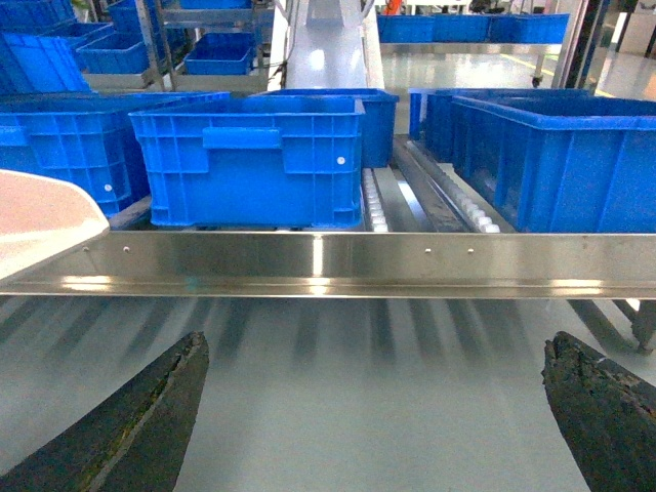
What's the camera depth reading for point (197, 397)? I need it in inches. Roughly is fine. Return JSON. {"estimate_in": 4}
Is it the case that point (476, 324) lies farther from the camera than point (637, 159)? Return JSON. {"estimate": true}
Tell which is farther away: point (449, 240) or point (620, 439). Return JSON. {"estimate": "point (449, 240)"}
What depth does the camera see point (247, 279) at? I need it in inches. Roughly is fine. Return JSON. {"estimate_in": 22}
What is the depth value of point (561, 144)? I need it in inches. Roughly is fine. Return JSON. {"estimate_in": 21}
